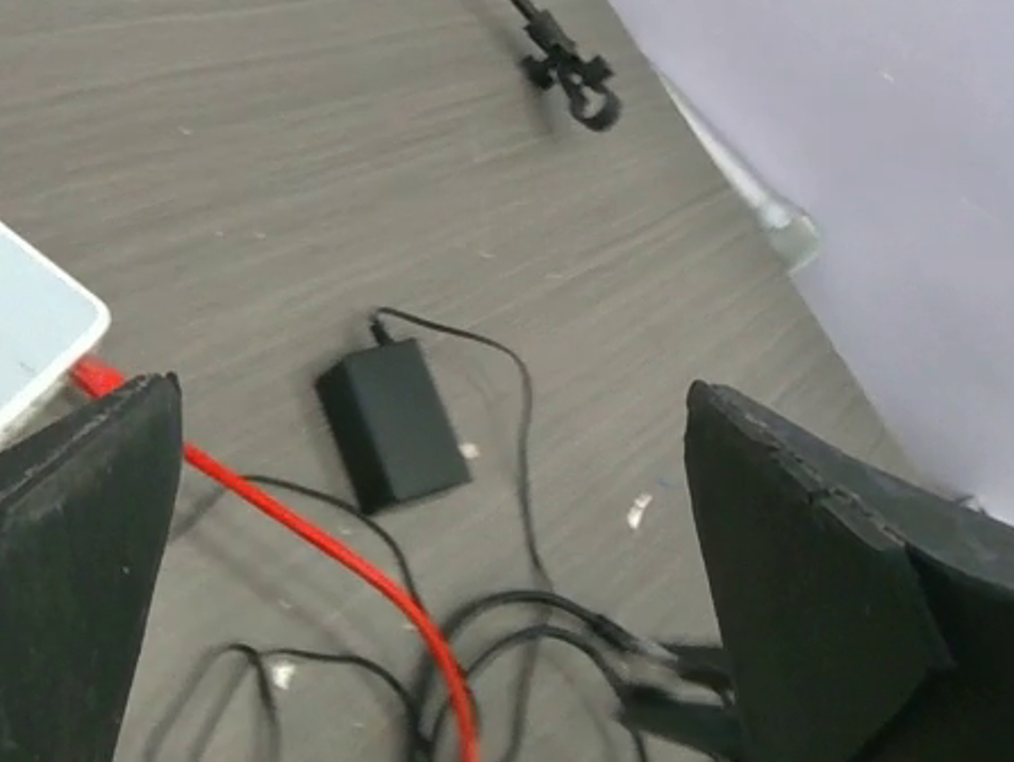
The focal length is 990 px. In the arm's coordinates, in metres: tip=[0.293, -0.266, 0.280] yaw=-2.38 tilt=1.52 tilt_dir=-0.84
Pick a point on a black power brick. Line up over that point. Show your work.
Black power brick: at (396, 442)
Where the gripper would land: (5, 727)
Offset right in the picture ≈ 0.128 m
Offset up in the picture ≈ 0.127 m
Picture right, in the arm's axes = (cos(yaw), sin(yaw)) = (cos(-2.38), sin(-2.38)) = (-0.724, -0.690)
Picture up, in the arm's axes = (-sin(yaw), cos(yaw)) = (0.690, -0.724)
Move = offset right × picture right + offset up × picture up = 0.128 × (-0.724, -0.690) + 0.127 × (0.690, -0.724) = (-0.005, -0.180) m
Target = tip + move = (0.293, -0.266) + (-0.005, -0.180) = (0.288, -0.446) m
Distance to move = √((-0.005)² + (-0.180)²) = 0.180 m
Already lined up (within 0.02 m)? 0.180 ≥ 0.02, so no
